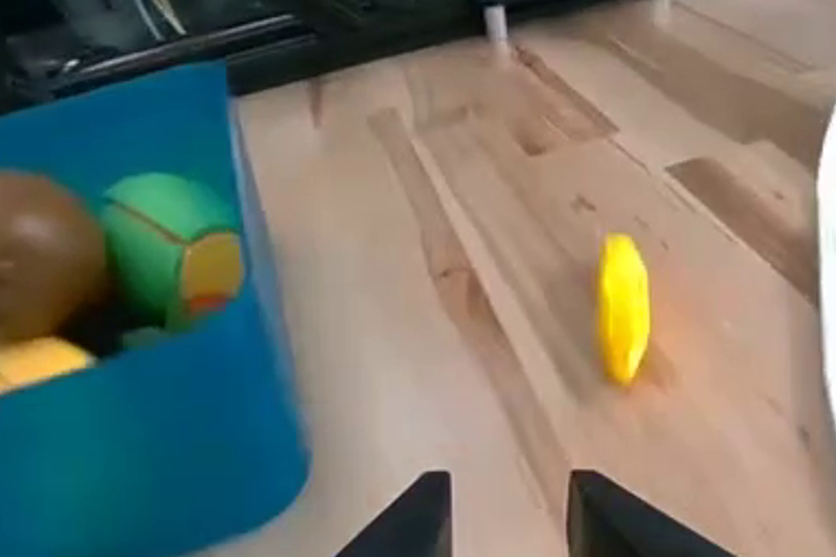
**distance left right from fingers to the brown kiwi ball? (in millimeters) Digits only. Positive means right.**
-135

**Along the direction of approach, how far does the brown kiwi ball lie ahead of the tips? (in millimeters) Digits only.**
102

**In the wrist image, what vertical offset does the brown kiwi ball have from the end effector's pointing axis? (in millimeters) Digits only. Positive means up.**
24

